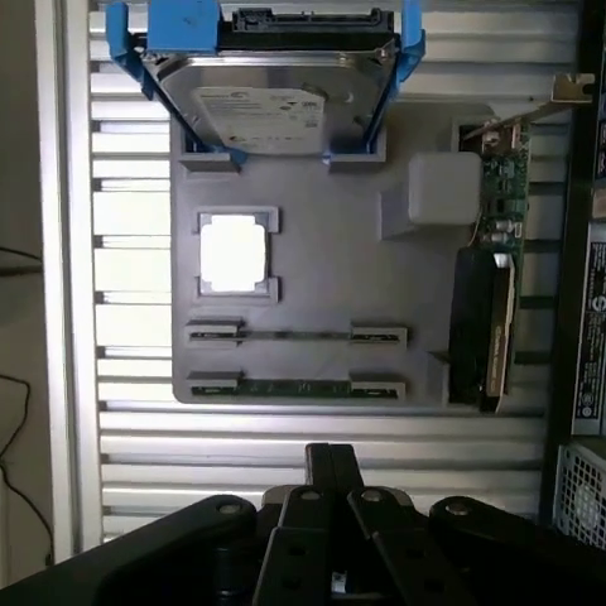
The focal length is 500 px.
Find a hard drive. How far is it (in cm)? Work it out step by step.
Pixel: (263, 82)
Edge pixels: (128, 71), (398, 86)
Span in the image = sqrt((398 - 128)**2 + (86 - 71)**2) = 270 px
True span ~ 11.3 cm
Distance from the camera = focal length * true span / span in the image = 500 * 11.3 / 270 = 20.9 cm
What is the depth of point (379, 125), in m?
0.29
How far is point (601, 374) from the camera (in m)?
0.33
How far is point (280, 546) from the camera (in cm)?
8.6
